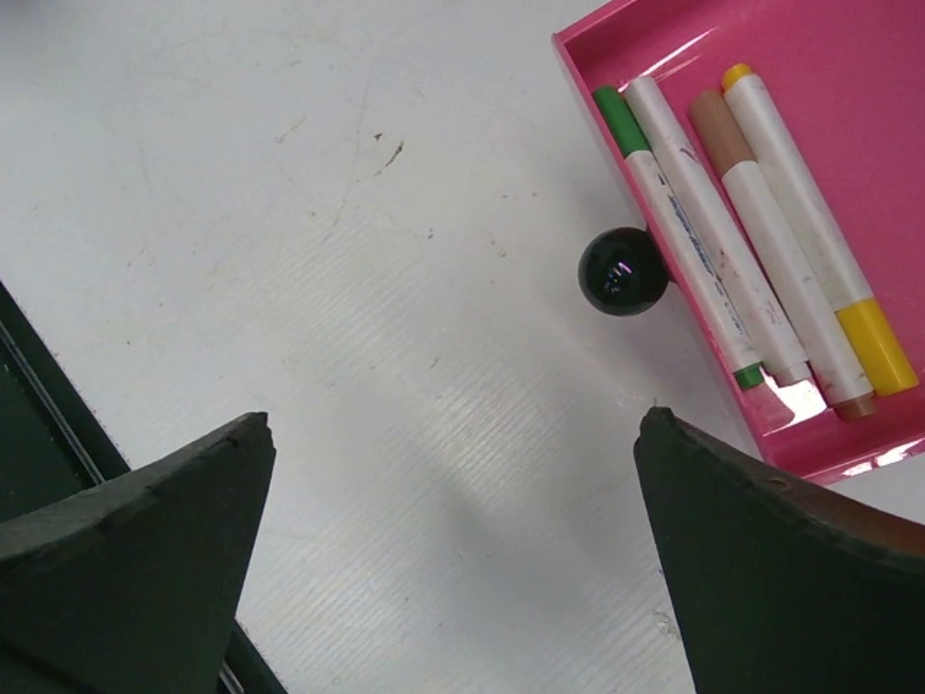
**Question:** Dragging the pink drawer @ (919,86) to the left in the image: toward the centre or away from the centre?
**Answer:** toward the centre

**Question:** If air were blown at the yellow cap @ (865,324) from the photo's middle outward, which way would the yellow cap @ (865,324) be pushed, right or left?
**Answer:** right

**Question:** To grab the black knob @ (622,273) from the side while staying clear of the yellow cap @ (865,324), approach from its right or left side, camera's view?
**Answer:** left

